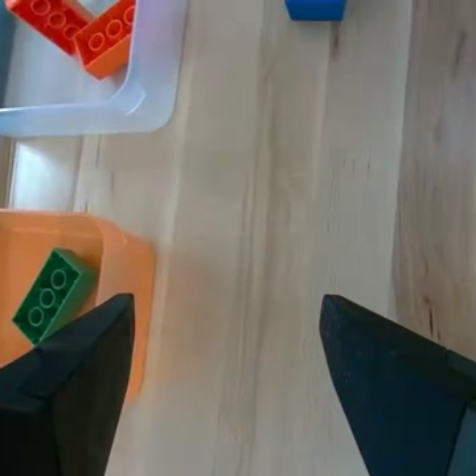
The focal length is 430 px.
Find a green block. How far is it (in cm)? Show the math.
Location: (62, 288)
Opposite edges: (30, 341), (79, 259)
Apparent size = sqrt((79 - 30)^2 + (341 - 259)^2) = 96 px
Actual size ≈ 6.8 cm
Distance from the camera = focal length * actual size / apparent size = 430 * 6.8 / 96 = 30.5 cm
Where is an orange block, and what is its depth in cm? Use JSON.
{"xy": [103, 40], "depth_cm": 30.0}
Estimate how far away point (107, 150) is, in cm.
31.3
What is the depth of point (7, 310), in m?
0.335
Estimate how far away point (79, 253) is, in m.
0.312
